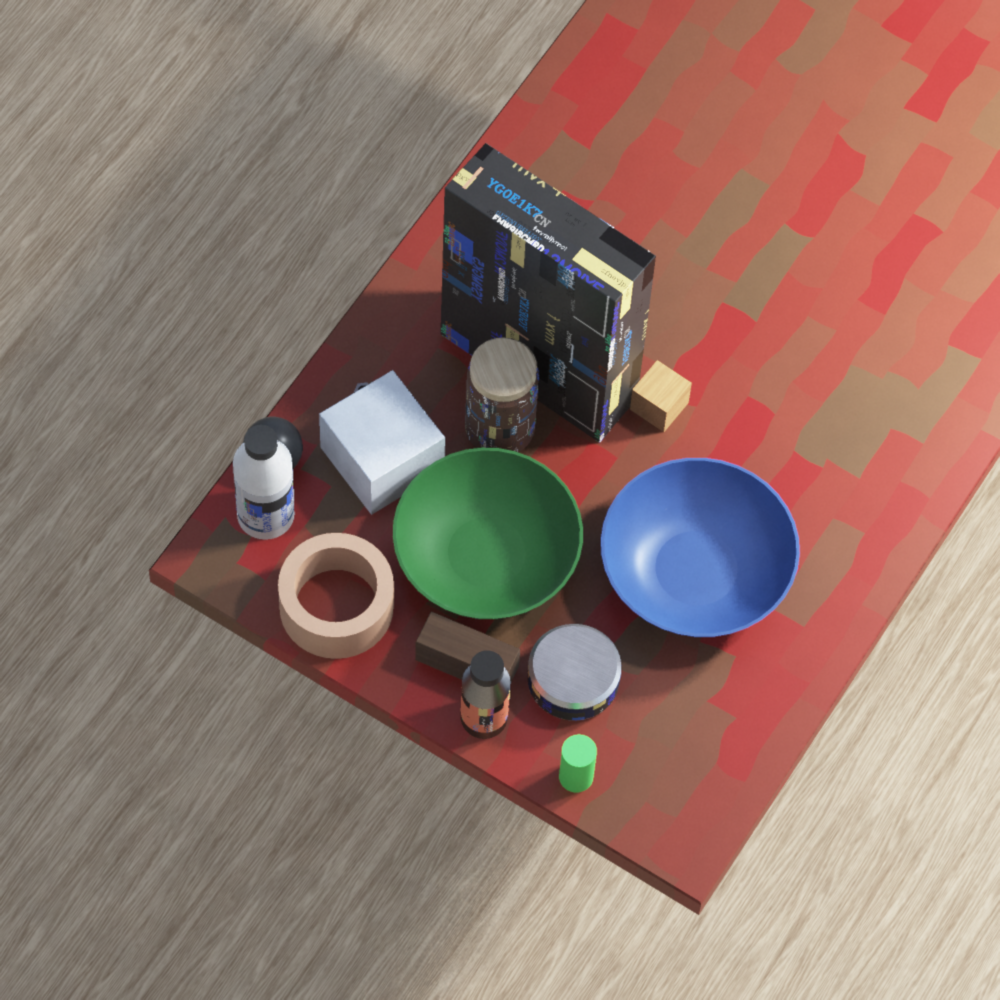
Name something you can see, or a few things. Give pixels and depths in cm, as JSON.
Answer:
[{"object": "block", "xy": [459, 647], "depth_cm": 332.4}, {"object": "can", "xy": [574, 672], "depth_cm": 332.3}]

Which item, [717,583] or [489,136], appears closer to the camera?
[717,583]

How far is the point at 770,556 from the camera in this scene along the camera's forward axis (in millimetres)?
3399

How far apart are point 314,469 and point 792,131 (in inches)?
23.84

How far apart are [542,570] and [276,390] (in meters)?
1.159

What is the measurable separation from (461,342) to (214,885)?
3.169 feet

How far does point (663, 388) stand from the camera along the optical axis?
11.325ft

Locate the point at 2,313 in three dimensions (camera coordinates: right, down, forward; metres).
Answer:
(-0.619, -0.232, 4.531)

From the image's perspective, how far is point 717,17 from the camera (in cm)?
369.1

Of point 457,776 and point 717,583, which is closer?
point 717,583

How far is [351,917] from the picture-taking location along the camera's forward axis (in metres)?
4.189

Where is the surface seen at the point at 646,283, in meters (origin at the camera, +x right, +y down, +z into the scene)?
(0.132, -0.195, 3.277)

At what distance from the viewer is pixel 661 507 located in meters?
3.422

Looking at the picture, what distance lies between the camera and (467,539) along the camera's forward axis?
3.415m

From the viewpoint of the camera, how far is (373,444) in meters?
3.384

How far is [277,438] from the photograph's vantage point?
339.9cm

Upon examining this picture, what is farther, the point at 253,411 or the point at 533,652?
the point at 253,411

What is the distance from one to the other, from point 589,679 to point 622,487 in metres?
0.220
